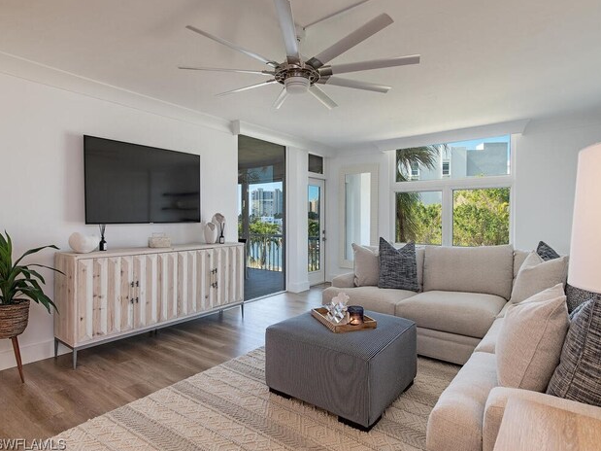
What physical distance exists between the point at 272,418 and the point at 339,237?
456cm

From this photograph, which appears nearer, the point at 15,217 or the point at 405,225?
the point at 15,217

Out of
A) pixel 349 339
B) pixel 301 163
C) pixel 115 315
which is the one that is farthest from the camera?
pixel 301 163

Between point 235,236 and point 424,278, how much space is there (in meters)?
2.53

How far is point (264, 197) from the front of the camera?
544cm

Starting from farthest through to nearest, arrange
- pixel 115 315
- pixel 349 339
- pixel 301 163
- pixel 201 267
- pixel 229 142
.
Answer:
pixel 301 163 → pixel 229 142 → pixel 201 267 → pixel 115 315 → pixel 349 339

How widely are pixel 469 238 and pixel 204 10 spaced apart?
4.77 m

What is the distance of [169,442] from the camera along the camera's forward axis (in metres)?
1.92

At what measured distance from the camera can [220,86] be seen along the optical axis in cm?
340

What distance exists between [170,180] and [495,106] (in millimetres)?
3839

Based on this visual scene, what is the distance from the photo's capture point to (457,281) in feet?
11.5

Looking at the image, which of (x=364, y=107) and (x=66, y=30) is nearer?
(x=66, y=30)

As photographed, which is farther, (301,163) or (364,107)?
(301,163)

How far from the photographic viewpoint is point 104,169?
3331 millimetres

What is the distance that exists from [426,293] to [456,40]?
2232mm

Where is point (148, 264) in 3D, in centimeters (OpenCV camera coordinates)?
(-145, 37, 330)

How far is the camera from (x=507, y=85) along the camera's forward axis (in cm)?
334

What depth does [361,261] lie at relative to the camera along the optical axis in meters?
3.85

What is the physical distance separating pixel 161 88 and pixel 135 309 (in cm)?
216

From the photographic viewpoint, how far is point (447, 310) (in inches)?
115

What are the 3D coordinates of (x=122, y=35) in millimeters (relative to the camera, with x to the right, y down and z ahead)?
(-1248, -1333, 2429)

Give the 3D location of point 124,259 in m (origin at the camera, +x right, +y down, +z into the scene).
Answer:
(-1.59, 0.30, 3.13)

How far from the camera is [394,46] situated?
257 cm
